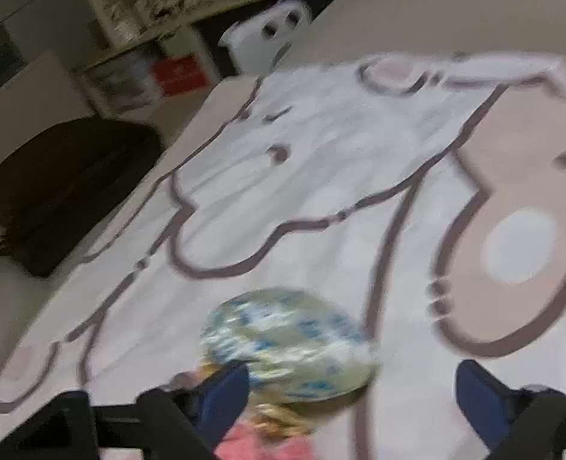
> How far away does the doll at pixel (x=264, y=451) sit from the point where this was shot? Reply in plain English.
From the lens, the doll at pixel (x=264, y=451) is about 20.6 cm away.
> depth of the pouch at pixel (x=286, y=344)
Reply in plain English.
The camera's distance to the pouch at pixel (x=286, y=344) comes out to 21.5 cm.
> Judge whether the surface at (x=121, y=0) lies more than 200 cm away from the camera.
no
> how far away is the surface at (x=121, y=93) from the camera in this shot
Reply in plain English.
The camera is separated from the surface at (x=121, y=93) by 162.6 cm.
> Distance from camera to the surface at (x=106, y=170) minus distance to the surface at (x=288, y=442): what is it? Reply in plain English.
With the surface at (x=288, y=442) set to zero depth, the surface at (x=106, y=170) sits at 83.1 cm.
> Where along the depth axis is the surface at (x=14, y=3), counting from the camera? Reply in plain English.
From where the picture was taken, the surface at (x=14, y=3) is about 175.0 cm away.
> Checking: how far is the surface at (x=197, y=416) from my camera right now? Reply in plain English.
The camera sees the surface at (x=197, y=416) at a depth of 10.2 cm.
